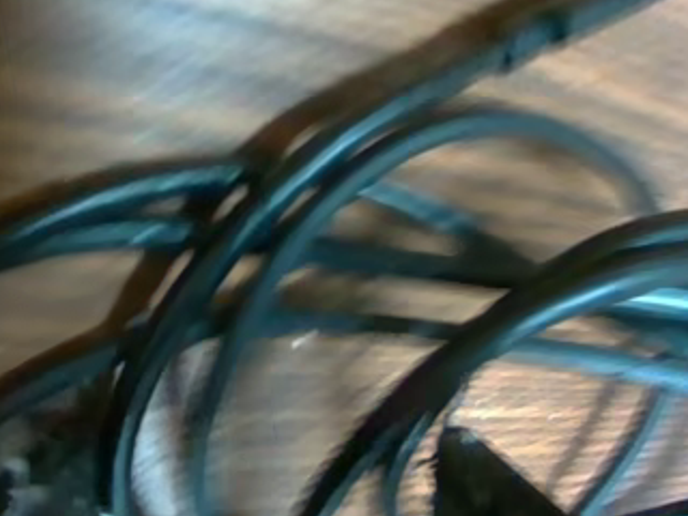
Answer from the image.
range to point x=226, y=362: 9.8 cm
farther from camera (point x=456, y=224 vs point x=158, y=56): point x=456, y=224
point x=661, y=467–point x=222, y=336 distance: 11.8 cm
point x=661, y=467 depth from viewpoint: 16.7 cm
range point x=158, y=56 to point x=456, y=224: 5.4 cm
